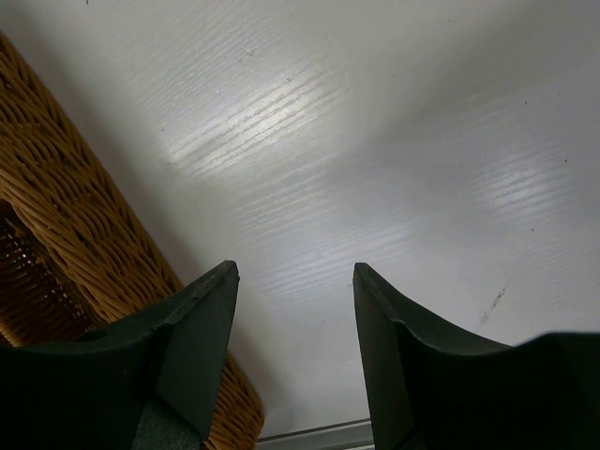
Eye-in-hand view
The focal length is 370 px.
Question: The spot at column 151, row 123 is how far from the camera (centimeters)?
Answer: About 22.2 cm.

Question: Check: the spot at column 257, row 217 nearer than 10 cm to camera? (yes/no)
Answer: no

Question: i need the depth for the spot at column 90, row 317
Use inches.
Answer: That's 11.6 in.

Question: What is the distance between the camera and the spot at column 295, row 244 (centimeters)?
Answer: 23.7 cm or so.

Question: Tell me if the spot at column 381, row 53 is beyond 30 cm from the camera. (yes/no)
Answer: no

